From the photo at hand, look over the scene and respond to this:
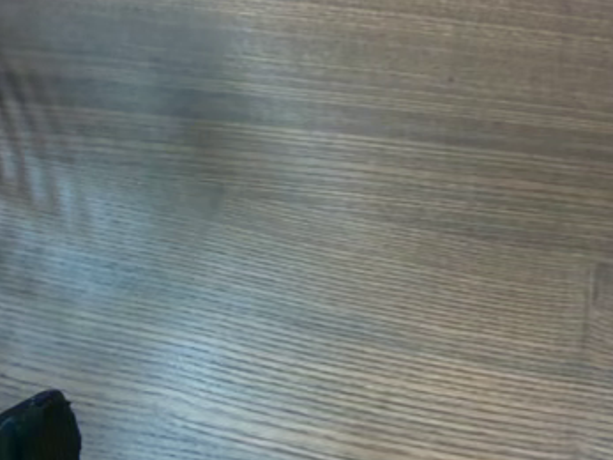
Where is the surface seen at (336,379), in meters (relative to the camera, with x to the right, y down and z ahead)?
(0.012, 0.060, 0.231)

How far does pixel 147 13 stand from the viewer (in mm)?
291

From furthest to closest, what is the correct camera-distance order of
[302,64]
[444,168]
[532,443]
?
[302,64] > [444,168] > [532,443]

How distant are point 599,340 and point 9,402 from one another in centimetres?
24.0

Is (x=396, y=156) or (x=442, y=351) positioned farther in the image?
(x=396, y=156)

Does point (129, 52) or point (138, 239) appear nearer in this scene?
point (138, 239)

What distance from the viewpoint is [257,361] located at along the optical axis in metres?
0.237

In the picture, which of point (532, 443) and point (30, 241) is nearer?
point (532, 443)

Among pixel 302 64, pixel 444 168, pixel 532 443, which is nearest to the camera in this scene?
pixel 532 443

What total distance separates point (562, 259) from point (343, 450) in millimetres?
120

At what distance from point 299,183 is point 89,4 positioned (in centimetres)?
14.5

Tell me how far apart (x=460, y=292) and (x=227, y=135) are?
0.126 metres

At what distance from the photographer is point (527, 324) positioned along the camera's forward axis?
23.0 cm

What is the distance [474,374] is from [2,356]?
192mm

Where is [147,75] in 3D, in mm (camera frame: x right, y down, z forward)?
(-75, -74, 281)

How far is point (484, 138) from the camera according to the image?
10.04 inches

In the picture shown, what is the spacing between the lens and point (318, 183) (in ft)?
0.841

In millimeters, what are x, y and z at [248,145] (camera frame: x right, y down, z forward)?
(-26, -38, 265)

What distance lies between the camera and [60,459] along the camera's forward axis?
0.096 metres

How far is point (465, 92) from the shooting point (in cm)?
26.2

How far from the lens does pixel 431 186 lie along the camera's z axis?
0.251 m

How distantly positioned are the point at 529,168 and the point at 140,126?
0.179m

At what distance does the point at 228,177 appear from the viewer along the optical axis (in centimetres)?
26.1
